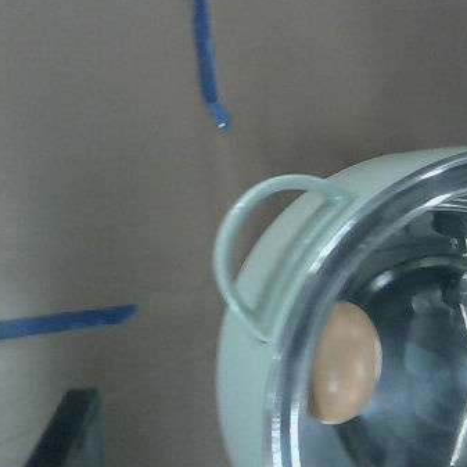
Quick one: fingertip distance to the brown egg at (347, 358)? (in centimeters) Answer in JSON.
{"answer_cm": 17.7}

